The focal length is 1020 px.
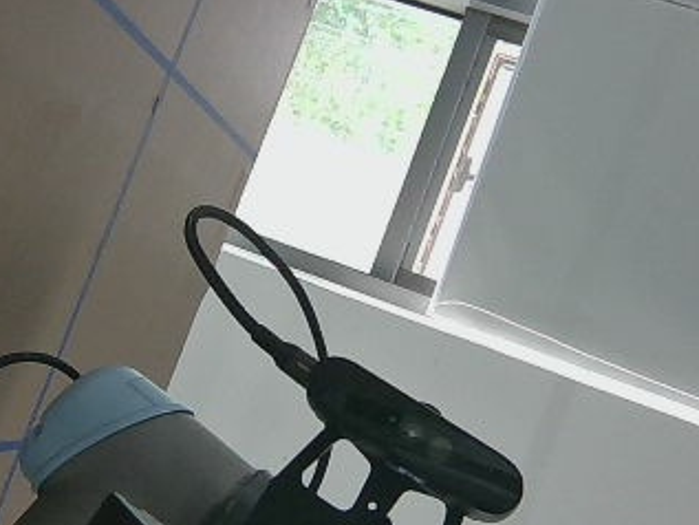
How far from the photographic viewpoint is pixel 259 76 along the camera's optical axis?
129.3 centimetres

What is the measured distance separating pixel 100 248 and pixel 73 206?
0.094 metres

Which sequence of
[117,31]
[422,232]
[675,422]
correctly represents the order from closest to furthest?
[117,31] → [675,422] → [422,232]

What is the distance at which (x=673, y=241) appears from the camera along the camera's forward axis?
2.492 m

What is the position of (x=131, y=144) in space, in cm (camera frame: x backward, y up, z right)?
(-99.0, 11.6, -21.4)

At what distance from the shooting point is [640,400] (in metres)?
2.427

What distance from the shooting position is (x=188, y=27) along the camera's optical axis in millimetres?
1023

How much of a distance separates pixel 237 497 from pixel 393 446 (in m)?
0.117

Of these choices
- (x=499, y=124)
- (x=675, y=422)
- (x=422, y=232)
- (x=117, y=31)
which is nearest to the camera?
(x=117, y=31)

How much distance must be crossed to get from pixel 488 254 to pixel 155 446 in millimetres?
2116

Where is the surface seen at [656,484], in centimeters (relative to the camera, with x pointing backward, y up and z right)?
(-239.7, -50.8, 70.0)

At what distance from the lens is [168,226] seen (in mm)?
1169

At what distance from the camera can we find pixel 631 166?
2.520 m

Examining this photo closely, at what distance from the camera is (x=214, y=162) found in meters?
1.243

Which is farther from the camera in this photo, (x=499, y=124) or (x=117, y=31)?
(x=499, y=124)

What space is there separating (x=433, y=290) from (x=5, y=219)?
1976 mm

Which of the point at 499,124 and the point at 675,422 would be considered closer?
the point at 675,422

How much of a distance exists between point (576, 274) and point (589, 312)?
96mm

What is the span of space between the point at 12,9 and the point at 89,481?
380mm

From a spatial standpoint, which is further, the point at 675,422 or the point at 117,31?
the point at 675,422

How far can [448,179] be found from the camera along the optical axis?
109.29 inches

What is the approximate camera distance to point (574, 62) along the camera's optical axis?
256.0 cm

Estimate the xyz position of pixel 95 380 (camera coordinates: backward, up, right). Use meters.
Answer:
(-0.523, -0.061, -0.131)
